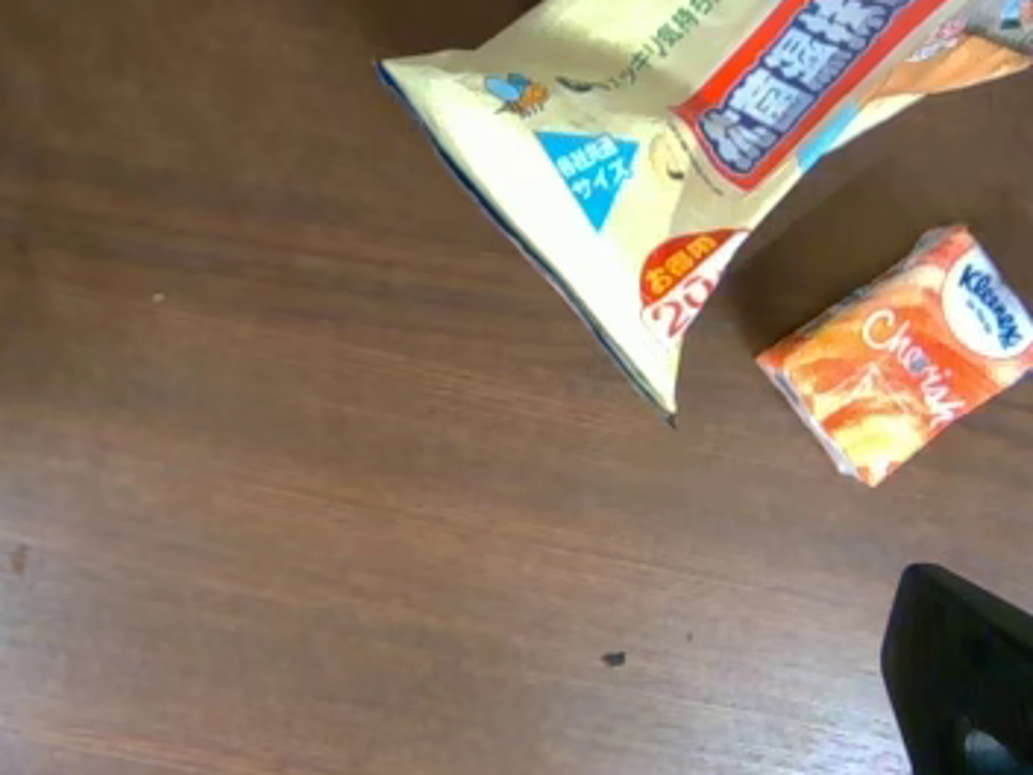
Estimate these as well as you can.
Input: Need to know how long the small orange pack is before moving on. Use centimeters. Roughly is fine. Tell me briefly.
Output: Around 7 centimeters long.
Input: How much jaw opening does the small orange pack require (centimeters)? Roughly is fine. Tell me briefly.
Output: Around 5 centimeters, I'd say.
